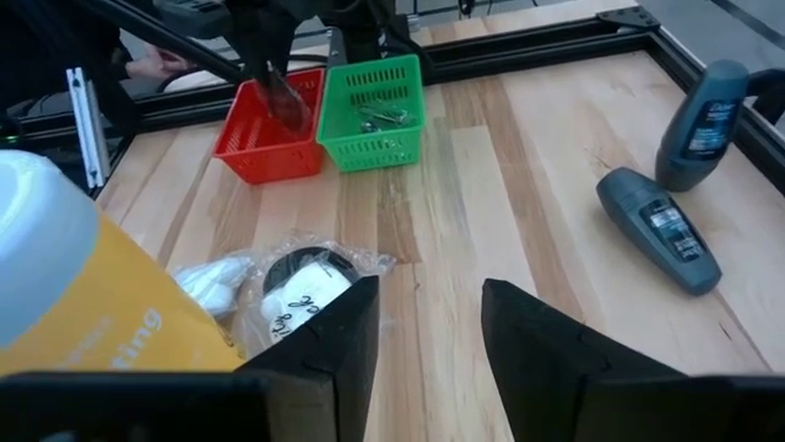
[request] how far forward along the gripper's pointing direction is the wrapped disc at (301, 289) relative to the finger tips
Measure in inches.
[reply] 7.3 inches
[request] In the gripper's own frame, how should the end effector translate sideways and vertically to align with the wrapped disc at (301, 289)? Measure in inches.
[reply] 3.4 inches to the left, then 4.2 inches down
